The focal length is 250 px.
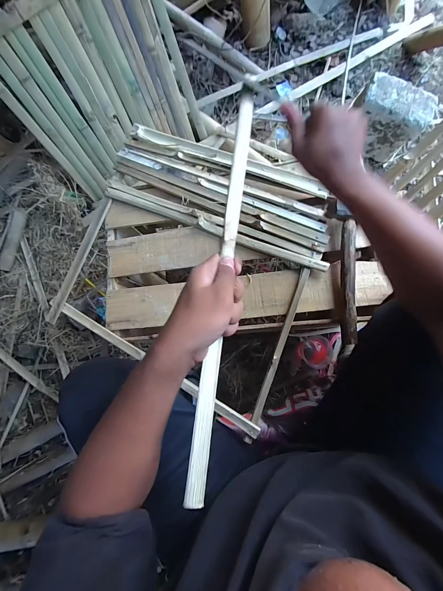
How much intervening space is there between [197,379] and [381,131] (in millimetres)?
929

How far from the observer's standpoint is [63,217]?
2.948 ft

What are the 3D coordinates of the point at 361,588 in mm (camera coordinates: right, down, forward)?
(49, 102, 87)

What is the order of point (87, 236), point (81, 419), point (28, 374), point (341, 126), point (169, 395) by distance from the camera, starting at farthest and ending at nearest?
point (28, 374)
point (87, 236)
point (81, 419)
point (341, 126)
point (169, 395)

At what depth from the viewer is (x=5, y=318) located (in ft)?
2.95

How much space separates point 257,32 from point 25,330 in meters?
1.37

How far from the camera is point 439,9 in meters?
0.91

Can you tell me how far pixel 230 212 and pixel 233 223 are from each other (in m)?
0.02

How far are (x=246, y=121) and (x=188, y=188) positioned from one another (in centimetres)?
24.7

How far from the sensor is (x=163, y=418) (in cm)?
28.7

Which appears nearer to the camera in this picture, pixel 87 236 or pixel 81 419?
pixel 81 419

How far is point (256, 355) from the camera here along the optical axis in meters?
0.81

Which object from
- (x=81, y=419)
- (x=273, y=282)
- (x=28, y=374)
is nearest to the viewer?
(x=81, y=419)

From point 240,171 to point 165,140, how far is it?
375mm

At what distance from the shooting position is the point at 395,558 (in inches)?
6.69

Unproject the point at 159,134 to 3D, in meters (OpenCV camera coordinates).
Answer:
(-0.149, -0.389, 0.599)

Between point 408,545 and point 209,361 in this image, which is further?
point 209,361

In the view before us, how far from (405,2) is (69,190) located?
1.39 m

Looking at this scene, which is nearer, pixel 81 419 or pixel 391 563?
pixel 391 563

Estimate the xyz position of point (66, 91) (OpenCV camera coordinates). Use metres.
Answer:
(-0.434, -0.572, 0.692)

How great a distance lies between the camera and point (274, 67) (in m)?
0.89

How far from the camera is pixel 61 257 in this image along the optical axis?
92.8 cm

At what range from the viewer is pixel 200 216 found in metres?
0.54
